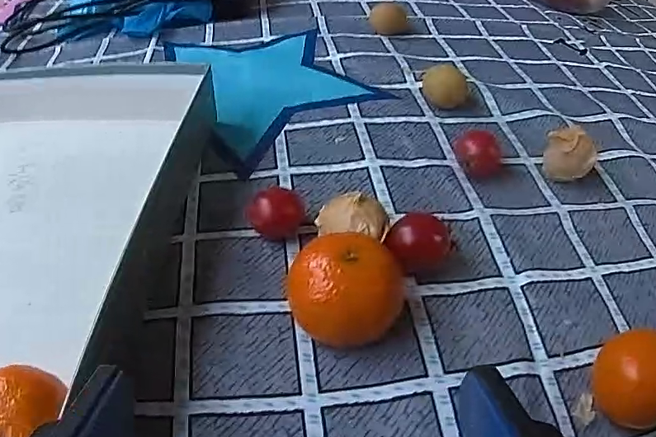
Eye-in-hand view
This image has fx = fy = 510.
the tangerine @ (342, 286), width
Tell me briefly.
The width of the tangerine @ (342, 286) is 1.5 in.
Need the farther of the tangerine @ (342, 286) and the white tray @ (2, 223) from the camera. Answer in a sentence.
Of the tangerine @ (342, 286) and the white tray @ (2, 223), the one with the larger depth is the white tray.
